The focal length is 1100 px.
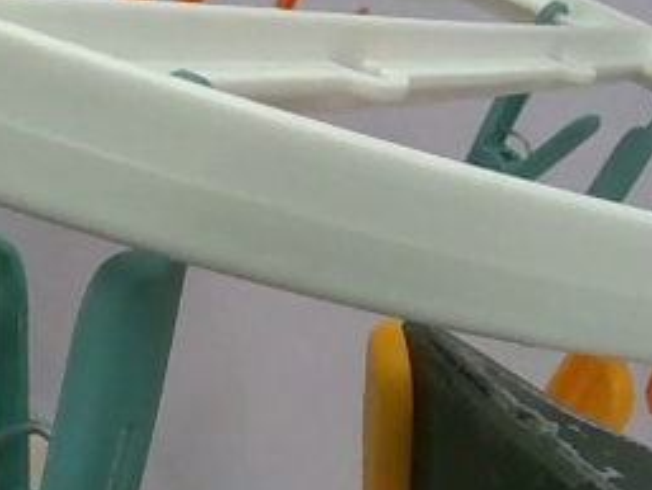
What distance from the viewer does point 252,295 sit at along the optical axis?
70.7cm

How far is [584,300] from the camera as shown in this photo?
118 millimetres

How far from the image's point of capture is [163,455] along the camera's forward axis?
2.525ft

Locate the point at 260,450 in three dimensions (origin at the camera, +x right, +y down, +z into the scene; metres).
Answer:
(-0.046, 0.135, 0.732)

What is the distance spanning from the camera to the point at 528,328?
115mm

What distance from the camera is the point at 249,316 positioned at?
71.2cm

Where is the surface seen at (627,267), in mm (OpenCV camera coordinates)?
(30, 2, 120)

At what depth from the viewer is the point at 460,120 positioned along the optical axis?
61.2 centimetres

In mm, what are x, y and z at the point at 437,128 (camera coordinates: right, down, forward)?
(59, -65, 621)

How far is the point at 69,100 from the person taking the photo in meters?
0.095

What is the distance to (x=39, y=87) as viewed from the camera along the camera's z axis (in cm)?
9.4

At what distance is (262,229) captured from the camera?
0.102 meters
